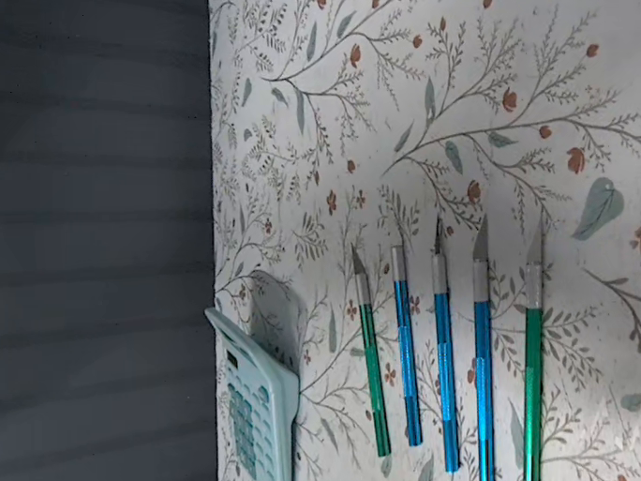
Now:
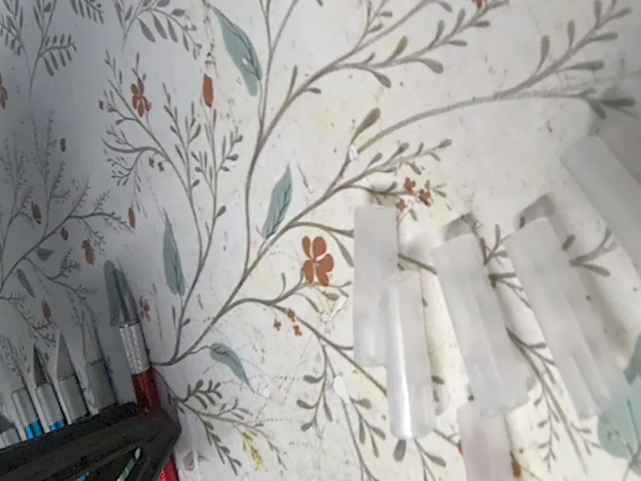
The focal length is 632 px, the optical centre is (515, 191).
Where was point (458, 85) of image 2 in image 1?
out of view
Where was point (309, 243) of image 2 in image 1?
out of view
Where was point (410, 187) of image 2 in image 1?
out of view
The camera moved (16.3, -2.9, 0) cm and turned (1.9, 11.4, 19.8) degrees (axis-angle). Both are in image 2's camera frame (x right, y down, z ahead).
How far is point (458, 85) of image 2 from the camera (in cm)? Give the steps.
In image 1: out of view, so can't triangulate
Depth by eye: about 15.1 cm
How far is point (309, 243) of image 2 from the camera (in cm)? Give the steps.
In image 1: out of view, so can't triangulate
Depth by eye: about 19.5 cm
